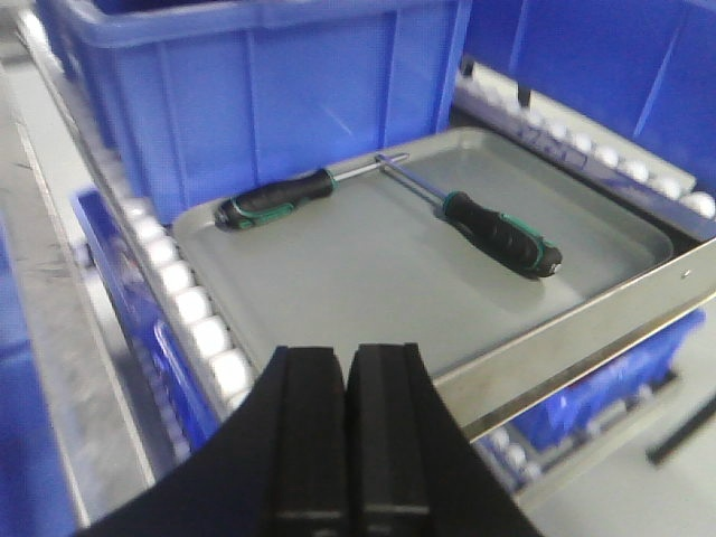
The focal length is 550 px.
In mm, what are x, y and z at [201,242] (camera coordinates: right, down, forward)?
(-117, -4, 443)

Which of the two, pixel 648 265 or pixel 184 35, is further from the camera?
pixel 648 265

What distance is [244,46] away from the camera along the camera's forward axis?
412 millimetres

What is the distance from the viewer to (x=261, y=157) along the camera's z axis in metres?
0.477

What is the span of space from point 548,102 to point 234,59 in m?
0.435

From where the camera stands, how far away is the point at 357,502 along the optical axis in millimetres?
73

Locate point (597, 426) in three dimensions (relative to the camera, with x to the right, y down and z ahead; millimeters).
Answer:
(446, 320, 990)

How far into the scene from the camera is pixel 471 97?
64.5 cm

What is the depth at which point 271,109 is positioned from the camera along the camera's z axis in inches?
17.97

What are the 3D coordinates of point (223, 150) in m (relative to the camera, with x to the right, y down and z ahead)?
(-0.102, -0.080, 0.453)

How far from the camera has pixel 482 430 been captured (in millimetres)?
359

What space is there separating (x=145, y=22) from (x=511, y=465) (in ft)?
2.779

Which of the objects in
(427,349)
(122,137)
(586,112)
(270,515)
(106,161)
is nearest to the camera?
(270,515)

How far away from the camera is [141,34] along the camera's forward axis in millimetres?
361

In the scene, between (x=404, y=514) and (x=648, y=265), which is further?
(x=648, y=265)

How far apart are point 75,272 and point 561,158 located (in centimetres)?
44.0

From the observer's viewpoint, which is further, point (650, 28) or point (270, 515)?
point (650, 28)

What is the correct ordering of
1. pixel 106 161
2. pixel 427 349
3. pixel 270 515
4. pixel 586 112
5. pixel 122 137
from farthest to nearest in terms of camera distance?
pixel 586 112 → pixel 106 161 → pixel 122 137 → pixel 427 349 → pixel 270 515

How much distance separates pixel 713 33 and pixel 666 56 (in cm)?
5.0

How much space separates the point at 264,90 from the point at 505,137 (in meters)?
0.274

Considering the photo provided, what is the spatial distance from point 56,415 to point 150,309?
0.138 metres

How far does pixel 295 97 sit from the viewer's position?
0.463 meters

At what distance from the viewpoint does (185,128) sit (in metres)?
0.424
